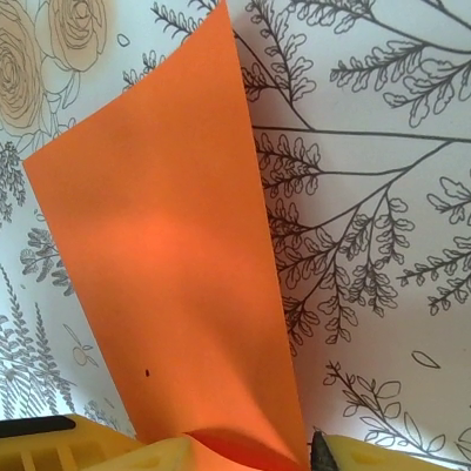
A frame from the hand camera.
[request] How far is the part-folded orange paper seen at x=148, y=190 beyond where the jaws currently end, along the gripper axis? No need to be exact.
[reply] Something like 5 centimeters.
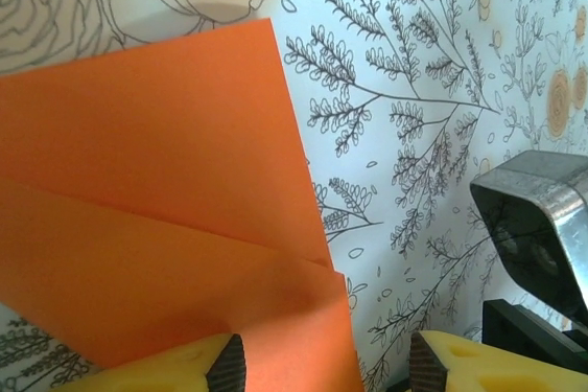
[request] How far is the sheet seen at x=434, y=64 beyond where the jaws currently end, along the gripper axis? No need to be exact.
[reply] Something like 8 centimeters.
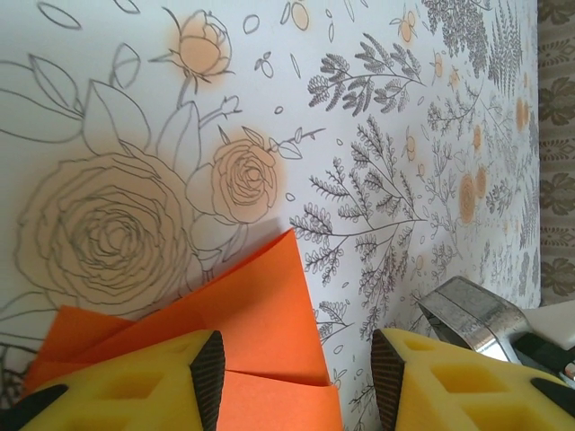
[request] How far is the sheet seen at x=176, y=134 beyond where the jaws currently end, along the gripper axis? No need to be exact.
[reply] Something like 2 centimeters.
